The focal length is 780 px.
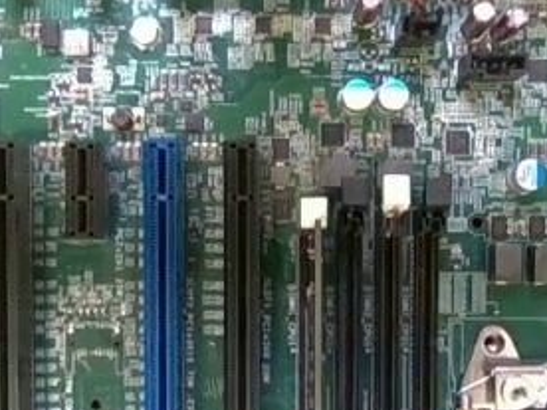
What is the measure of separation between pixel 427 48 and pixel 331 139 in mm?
35

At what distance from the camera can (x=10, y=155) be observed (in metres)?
0.204

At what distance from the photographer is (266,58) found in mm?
213

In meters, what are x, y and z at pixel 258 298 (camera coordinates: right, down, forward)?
(-0.004, 0.025, 0.205)

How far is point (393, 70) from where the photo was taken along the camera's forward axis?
21.3 centimetres

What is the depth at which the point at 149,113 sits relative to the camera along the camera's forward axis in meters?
0.212

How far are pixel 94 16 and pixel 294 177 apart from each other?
6.8 cm

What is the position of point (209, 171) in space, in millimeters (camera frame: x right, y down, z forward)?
(-17, -9, 211)

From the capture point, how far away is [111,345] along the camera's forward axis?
0.208 meters

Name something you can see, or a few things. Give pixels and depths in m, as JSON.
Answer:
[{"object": "latches", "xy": [314, 212], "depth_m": 0.198}]

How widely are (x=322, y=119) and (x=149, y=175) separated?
0.048 meters

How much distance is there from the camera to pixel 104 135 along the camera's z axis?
0.212 m

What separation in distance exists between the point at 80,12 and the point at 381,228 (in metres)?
0.098

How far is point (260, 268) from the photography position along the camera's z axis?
20.8cm

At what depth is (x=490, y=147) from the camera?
211 mm
